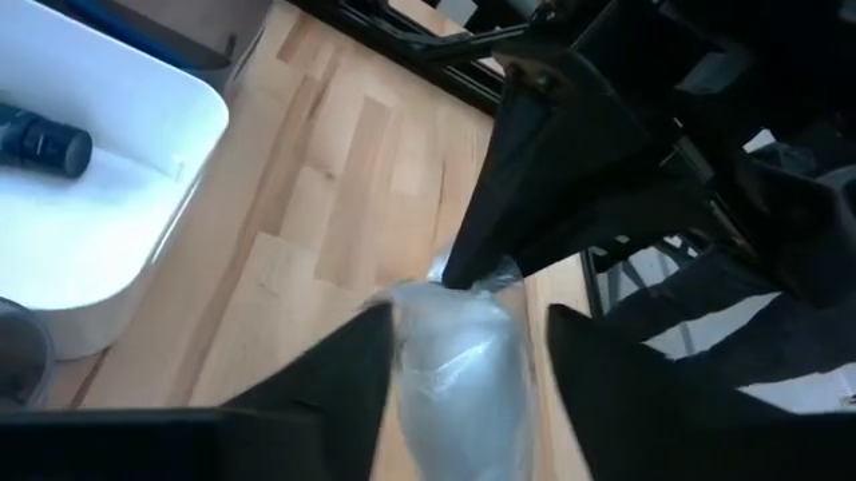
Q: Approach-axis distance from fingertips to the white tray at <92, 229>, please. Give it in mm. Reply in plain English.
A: 128 mm.
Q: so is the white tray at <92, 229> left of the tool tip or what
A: yes
